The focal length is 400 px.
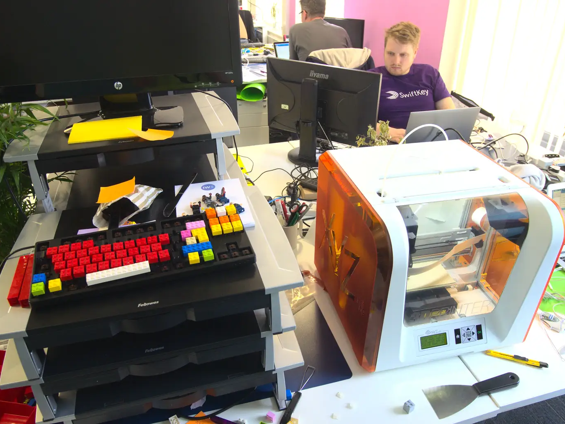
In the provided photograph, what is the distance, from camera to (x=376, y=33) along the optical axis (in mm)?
3761

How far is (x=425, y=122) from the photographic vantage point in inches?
61.8

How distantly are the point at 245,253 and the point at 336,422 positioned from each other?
41 centimetres

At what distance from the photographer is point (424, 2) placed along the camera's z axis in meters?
3.00

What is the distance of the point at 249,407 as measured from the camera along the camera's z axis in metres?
0.86

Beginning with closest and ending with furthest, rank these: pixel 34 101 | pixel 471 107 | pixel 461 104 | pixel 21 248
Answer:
pixel 21 248, pixel 34 101, pixel 471 107, pixel 461 104

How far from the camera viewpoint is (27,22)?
0.87 metres

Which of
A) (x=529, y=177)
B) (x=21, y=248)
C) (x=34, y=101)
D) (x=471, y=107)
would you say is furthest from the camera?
(x=471, y=107)

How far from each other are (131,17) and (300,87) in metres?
0.93

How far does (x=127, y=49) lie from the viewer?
949 millimetres

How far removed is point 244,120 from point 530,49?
192 centimetres

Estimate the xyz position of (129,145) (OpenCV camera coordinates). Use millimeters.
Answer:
(-349, -151, 914)

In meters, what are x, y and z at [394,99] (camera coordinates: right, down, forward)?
(0.67, -0.68, 2.43)

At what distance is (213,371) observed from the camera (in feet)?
2.60

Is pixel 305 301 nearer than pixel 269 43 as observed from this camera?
Yes

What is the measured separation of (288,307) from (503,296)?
53 centimetres

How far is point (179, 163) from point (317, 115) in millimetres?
783

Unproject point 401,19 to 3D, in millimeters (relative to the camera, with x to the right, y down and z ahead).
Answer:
(989, -1594, 3342)

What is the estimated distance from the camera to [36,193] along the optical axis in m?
0.91

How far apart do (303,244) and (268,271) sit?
2.02 ft

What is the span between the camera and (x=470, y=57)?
272cm

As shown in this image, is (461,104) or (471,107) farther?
(461,104)
